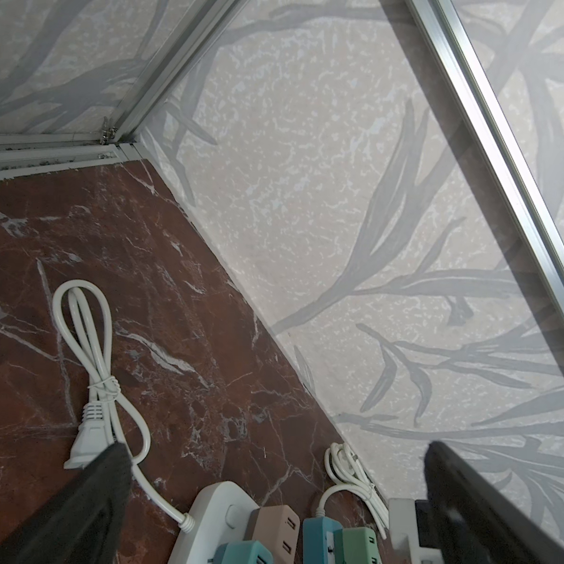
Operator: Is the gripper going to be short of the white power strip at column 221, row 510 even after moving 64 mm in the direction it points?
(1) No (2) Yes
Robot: 2
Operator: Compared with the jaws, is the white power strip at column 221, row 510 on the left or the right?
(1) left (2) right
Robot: 1
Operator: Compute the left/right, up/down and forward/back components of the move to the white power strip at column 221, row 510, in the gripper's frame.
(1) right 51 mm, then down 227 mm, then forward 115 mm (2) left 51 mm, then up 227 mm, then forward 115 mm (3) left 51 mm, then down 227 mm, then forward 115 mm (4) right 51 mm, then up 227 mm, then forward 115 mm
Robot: 3
